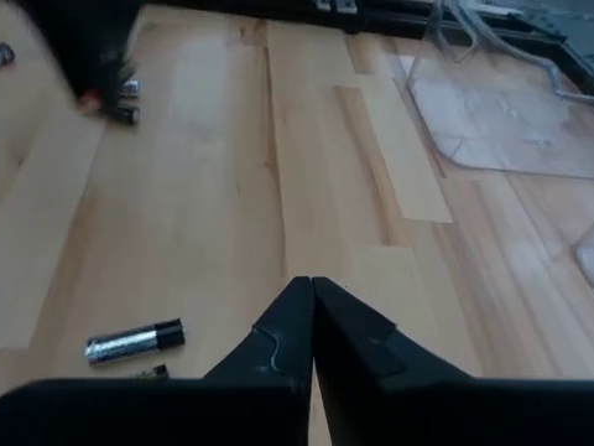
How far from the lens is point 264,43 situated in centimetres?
44.4

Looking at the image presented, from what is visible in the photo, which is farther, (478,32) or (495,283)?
(478,32)

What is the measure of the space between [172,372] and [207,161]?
162mm

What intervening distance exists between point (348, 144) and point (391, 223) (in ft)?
0.294

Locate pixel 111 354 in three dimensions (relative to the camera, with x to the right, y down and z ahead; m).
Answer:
(-0.092, 0.066, 0.193)

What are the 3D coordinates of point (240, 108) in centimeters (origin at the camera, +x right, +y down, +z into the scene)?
(-5.1, -10.2, 35.8)

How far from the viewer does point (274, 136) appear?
1.119ft

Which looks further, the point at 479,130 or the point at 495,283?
the point at 479,130

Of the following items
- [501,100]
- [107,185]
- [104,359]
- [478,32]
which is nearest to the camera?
[104,359]

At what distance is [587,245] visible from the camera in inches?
13.01

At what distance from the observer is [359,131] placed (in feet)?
1.214

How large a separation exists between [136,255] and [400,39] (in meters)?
0.438

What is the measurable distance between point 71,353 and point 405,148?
303 millimetres

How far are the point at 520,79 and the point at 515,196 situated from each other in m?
0.228

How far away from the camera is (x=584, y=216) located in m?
0.355

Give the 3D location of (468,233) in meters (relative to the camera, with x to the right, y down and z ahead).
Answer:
(0.129, 0.008, 0.313)

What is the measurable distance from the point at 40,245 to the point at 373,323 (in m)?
0.229

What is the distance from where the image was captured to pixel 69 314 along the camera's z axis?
0.209 m

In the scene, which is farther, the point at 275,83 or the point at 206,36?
the point at 206,36

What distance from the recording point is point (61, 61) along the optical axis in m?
0.224

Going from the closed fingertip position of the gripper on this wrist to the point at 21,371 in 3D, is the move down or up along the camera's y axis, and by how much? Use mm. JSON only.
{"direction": "down", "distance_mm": 54}

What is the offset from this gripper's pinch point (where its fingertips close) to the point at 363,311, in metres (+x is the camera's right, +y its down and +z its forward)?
(0.010, -0.001, -0.027)

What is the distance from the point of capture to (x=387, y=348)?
0.067 metres

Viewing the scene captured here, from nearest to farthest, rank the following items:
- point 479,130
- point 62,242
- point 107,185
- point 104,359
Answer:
point 104,359, point 62,242, point 107,185, point 479,130

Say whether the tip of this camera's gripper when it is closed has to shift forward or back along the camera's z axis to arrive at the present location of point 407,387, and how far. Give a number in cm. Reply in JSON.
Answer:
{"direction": "back", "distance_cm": 5.5}

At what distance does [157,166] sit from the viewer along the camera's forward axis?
0.293 meters

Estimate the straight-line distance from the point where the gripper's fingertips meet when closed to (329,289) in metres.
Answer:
0.015
